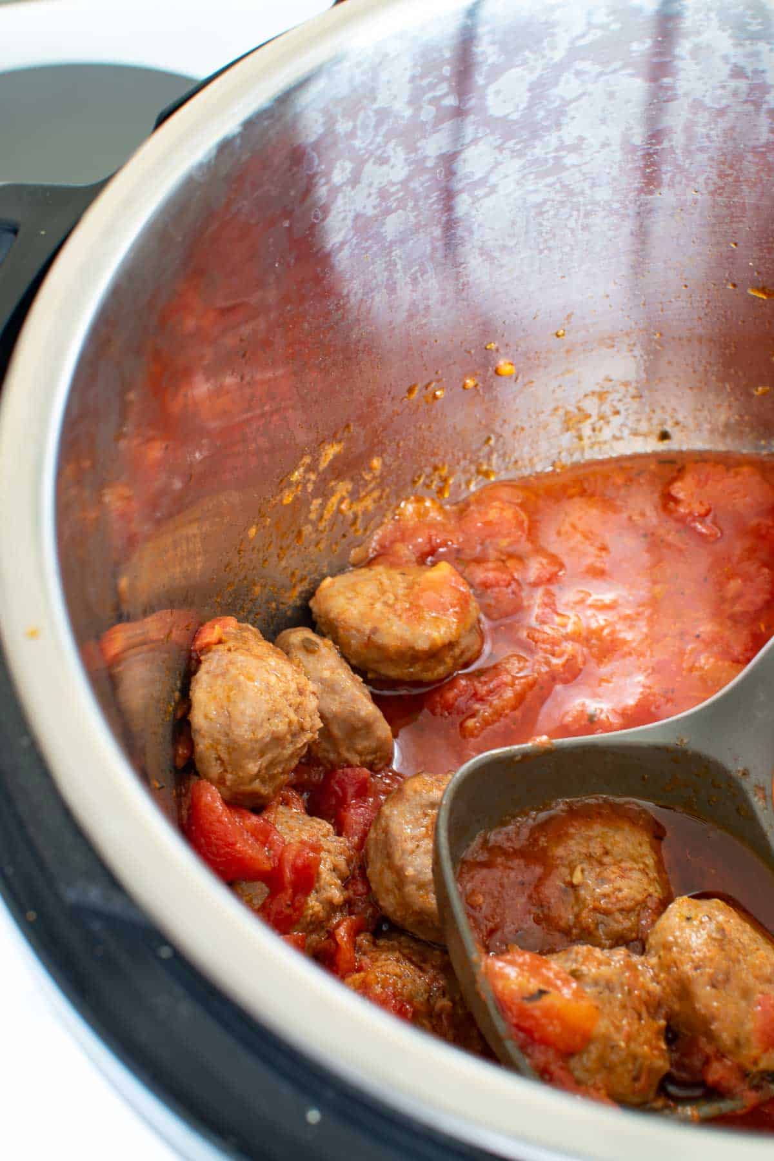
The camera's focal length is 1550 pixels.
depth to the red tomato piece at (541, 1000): 29.5 cm
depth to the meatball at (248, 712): 32.3 cm
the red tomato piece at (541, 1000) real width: 1.5 cm
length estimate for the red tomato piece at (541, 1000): 2.5 cm
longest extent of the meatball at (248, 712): 4.0 cm
